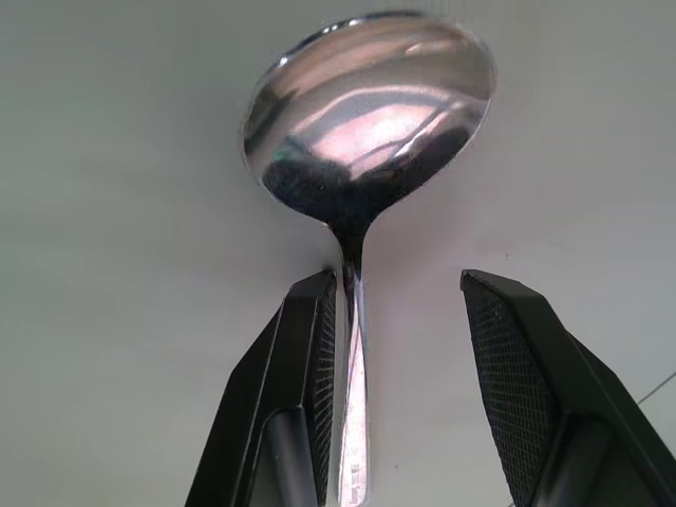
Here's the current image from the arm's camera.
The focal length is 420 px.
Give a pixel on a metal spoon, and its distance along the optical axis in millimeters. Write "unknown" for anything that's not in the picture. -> [364, 126], 83 millimeters
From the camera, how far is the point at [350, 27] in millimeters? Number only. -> 72
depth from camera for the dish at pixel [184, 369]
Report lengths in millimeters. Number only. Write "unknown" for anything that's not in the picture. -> unknown
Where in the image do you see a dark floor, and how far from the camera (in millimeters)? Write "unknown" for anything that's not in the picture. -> unknown
